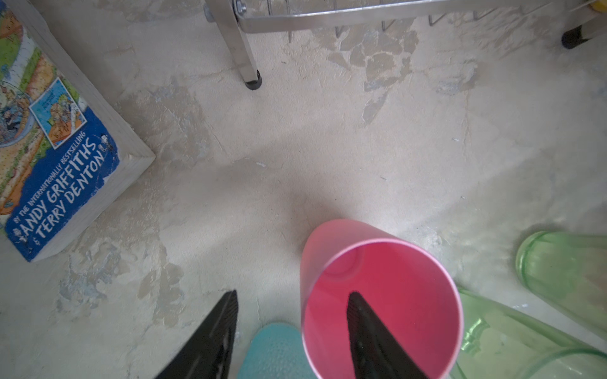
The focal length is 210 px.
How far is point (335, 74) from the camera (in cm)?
20.2
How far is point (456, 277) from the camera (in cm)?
20.8
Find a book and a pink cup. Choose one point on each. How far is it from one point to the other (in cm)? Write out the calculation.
Book: at (74, 154), depth ≈ 17.0 cm
Pink cup: at (422, 320), depth ≈ 12.4 cm
Gap across the image ≈ 26.8 cm
Depth gap = 17.0 - 12.4 = 4.6 cm
Straight-line distance = sqrt(gap across the image^2 + depth gap^2) = sqrt(26.8^2 + 4.6^2) = 27.2 cm
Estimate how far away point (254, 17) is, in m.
0.121
